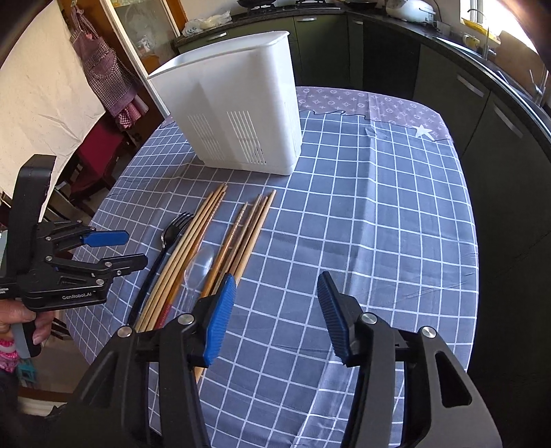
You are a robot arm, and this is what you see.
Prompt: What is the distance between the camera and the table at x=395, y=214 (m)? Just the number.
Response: 0.200

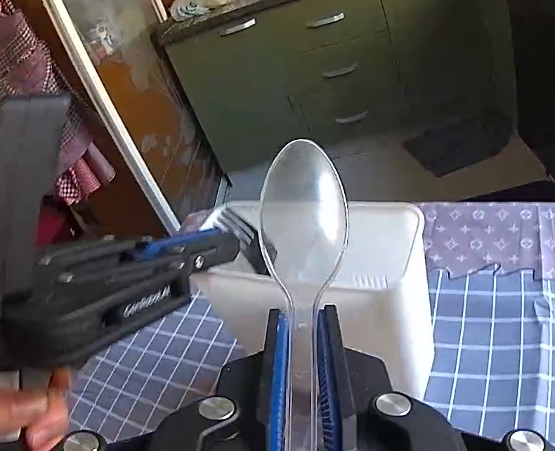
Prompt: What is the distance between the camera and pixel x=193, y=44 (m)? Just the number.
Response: 1.612

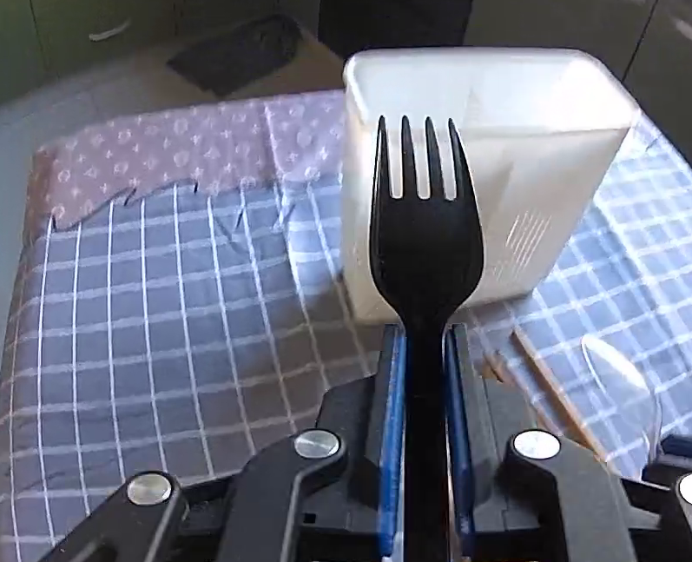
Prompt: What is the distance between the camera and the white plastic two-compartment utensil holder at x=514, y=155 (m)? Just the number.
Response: 0.231

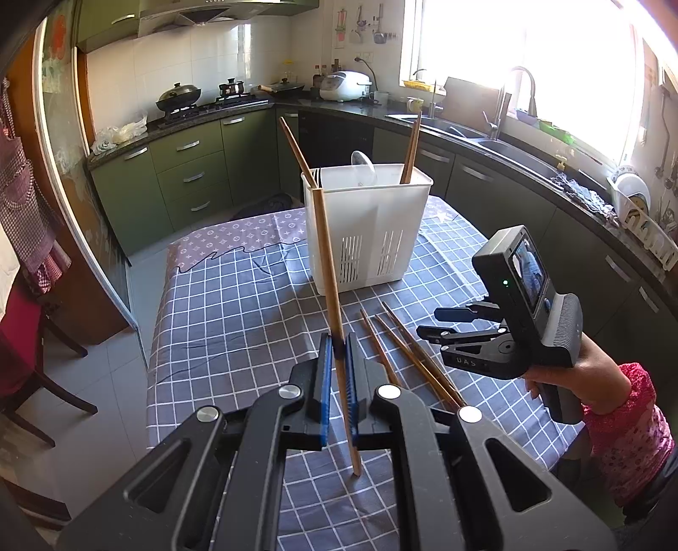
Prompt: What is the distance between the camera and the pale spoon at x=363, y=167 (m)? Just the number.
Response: 0.297

